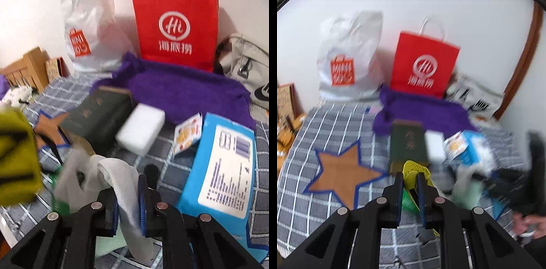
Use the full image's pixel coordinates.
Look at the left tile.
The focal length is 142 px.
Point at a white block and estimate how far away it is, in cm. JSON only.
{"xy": [140, 128], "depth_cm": 21.7}
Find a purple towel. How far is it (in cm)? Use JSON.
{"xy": [186, 94], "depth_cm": 30.8}
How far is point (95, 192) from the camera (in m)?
0.101
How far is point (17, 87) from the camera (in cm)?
104.6
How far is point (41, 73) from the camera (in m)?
0.724
